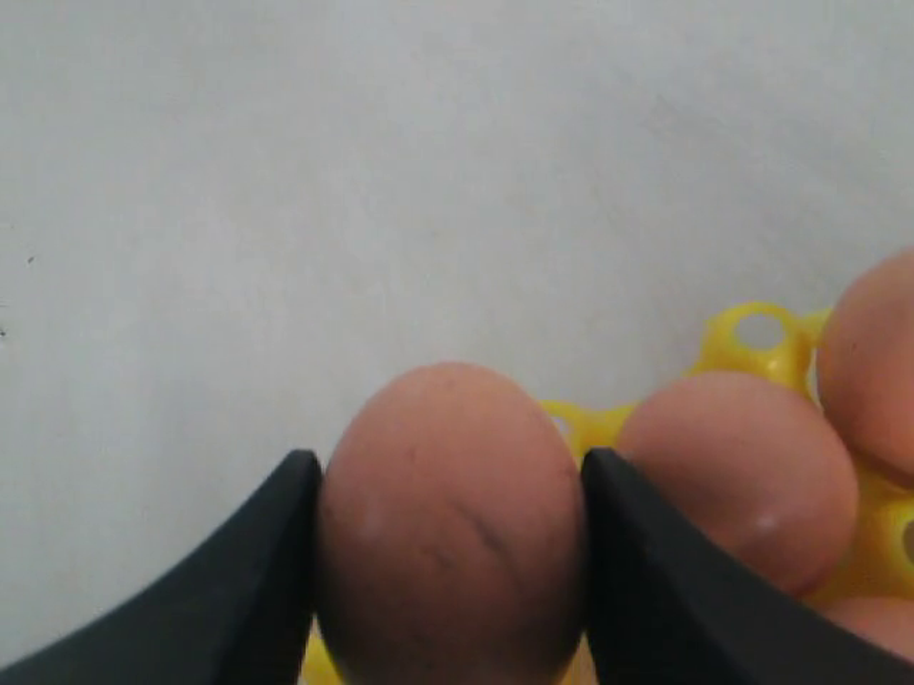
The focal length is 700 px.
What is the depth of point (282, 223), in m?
0.266
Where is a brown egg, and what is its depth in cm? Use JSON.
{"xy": [452, 535], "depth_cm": 8.5}
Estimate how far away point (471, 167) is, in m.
0.256
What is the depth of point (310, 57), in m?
0.321
